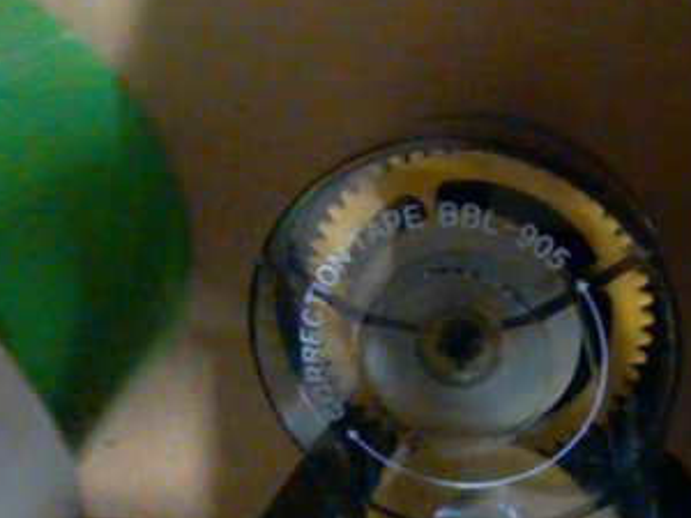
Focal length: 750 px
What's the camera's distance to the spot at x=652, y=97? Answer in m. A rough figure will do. ~0.10 m
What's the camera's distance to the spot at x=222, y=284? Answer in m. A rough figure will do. ~0.14 m
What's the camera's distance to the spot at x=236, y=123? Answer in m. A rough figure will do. ~0.12 m
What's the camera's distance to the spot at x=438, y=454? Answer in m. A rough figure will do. ~0.09 m
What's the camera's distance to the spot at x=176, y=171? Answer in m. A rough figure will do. ~0.13 m
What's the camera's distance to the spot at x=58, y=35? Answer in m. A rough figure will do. ~0.12 m
